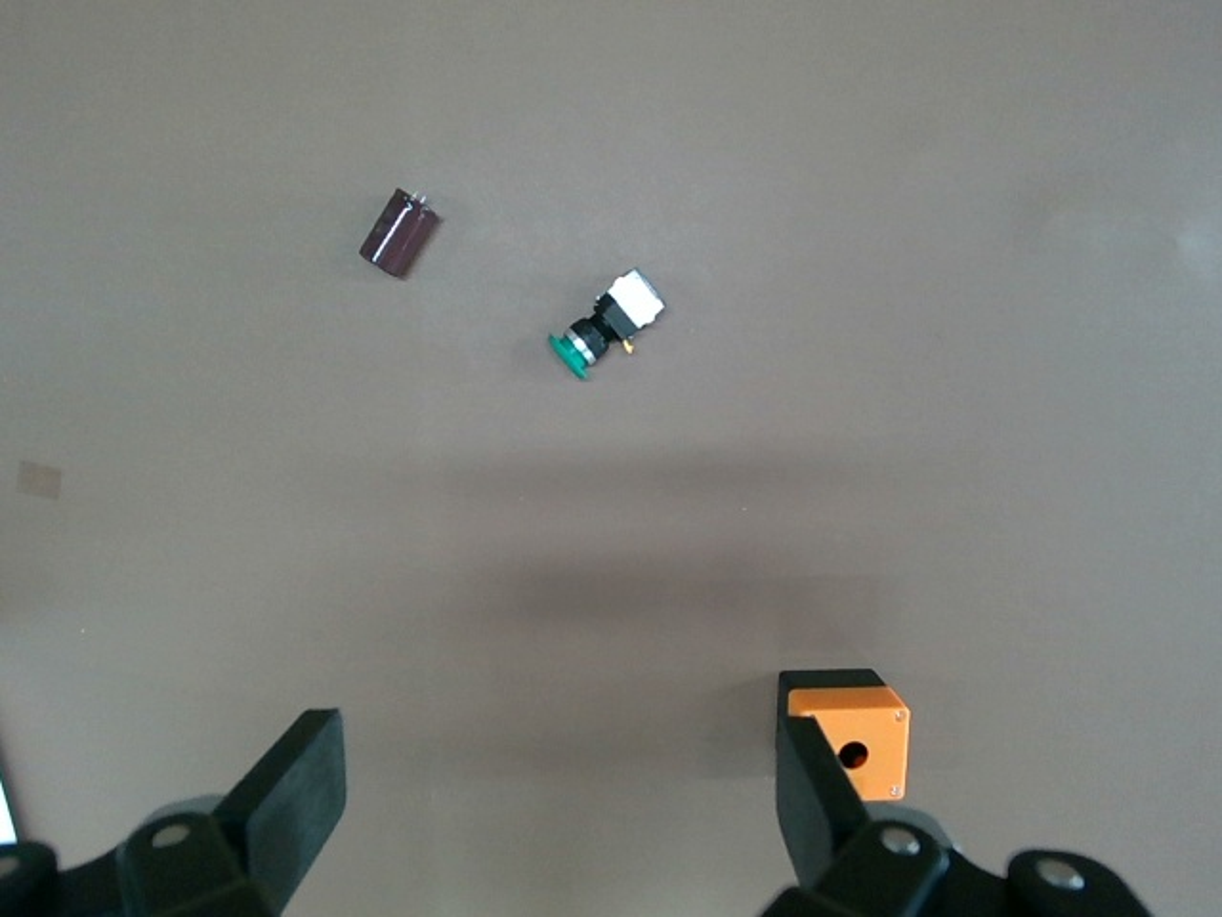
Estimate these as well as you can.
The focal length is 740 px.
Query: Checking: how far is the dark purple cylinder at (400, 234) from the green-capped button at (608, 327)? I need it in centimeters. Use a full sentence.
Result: A string stretched from the dark purple cylinder to the green-capped button would measure 15.0 centimetres.
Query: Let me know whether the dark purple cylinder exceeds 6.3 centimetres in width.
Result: No
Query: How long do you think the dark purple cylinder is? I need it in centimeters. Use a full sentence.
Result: In the real world, the longest dimension of the dark purple cylinder is about 5.4 centimetres.
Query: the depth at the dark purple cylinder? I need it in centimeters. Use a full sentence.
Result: From the lens, the dark purple cylinder is about 48.7 centimetres away.
